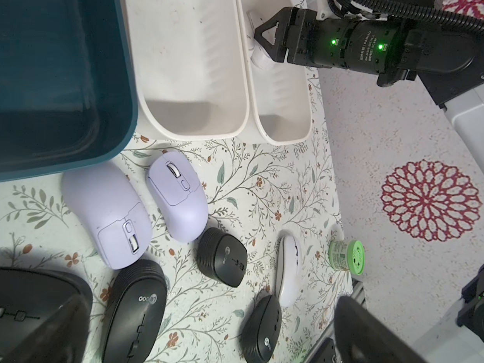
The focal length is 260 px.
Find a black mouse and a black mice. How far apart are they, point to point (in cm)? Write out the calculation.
Black mouse: pixel (260, 334), depth ≈ 37.4 cm
Black mice: pixel (136, 303), depth ≈ 25.7 cm
Gap in the image plane ≈ 17.6 cm
Depth gap = 37.4 − 25.7 = 11.7 cm
Distance = √(gap in the image plane² + depth gap²) = √(17.6² + 11.7²) = 21.1 cm
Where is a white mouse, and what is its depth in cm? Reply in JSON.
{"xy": [100, 195], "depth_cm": 24.3}
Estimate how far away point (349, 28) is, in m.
0.321
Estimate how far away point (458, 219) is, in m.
0.556
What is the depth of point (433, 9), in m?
0.253
